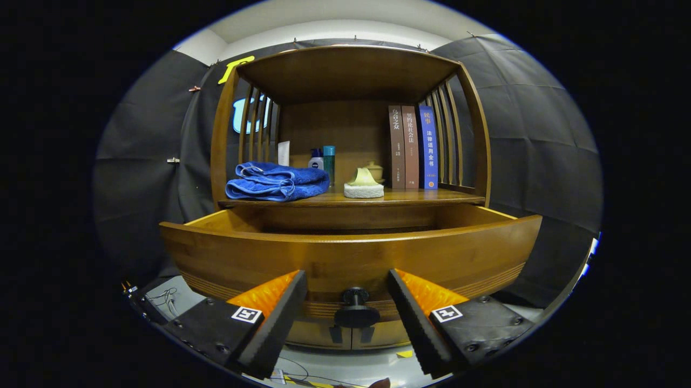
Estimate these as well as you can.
1. Need depth of the countertop stand small bottles at pixel (327, 159) from the camera. A rough figure will do. Use a full sentence.
The countertop stand small bottles at pixel (327, 159) lies at roughly 531 millimeters from the camera.
2. Give the depth of the point at (362, 113) relative to the camera. A rough figure will do. Use a full sentence.
The point at (362, 113) has a depth from the camera of 576 millimeters.
3. How far is the point at (385, 148) from where the picture was taken? A rough figure will do. Use a full sentence.
The camera sees the point at (385, 148) at a depth of 598 millimeters.
4. Give the 3D distance separating the point at (362, 113) and the countertop stand small bottles at pixel (327, 159). A rough figure will do. Use a full sentence.
Going straight from the point at (362, 113) to the countertop stand small bottles at pixel (327, 159) covers 256 millimeters.
5. Find the depth of the point at (292, 128). A rough figure will do. Use a full sentence.
From where the picture was taken, the point at (292, 128) is about 590 millimeters away.
